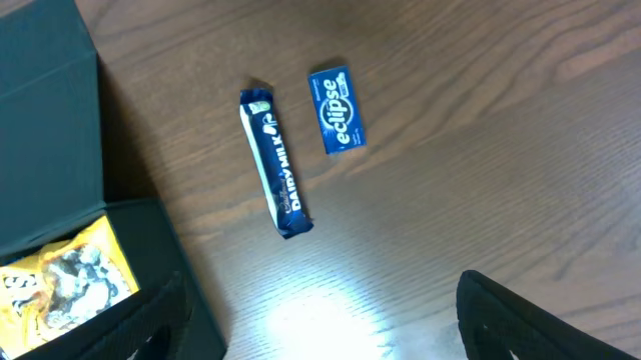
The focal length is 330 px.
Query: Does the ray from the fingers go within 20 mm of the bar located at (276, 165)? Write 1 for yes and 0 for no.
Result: 0
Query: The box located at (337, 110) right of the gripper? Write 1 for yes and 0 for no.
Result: 1
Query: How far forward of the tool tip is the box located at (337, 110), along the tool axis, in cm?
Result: 23.0 cm
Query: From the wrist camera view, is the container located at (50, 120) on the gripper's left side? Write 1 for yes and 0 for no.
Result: 1
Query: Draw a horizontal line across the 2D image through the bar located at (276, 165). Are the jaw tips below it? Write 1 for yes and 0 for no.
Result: 1
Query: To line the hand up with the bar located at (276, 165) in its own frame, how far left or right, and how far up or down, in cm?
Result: left: 4.0 cm, down: 4.4 cm
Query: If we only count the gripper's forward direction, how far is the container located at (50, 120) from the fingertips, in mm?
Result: 235 mm
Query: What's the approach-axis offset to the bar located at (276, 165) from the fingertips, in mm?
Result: 211 mm
